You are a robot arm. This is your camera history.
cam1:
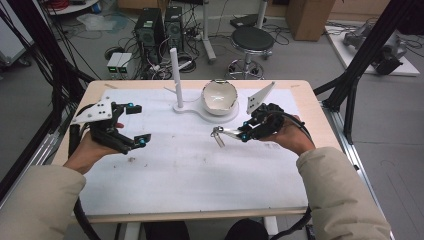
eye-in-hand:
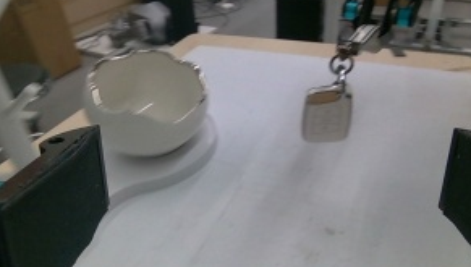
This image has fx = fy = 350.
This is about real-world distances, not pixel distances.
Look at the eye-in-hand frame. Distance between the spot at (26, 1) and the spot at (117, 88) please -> ~1880 millimeters.
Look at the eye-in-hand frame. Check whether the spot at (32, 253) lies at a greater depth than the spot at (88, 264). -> Nope.
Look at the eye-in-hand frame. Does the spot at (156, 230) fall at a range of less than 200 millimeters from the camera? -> Nope.
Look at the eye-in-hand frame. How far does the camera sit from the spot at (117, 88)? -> ~400 millimeters.
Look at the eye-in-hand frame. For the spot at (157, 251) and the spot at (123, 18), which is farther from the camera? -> The spot at (123, 18).
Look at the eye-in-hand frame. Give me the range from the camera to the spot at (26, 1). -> ~1858 millimeters.
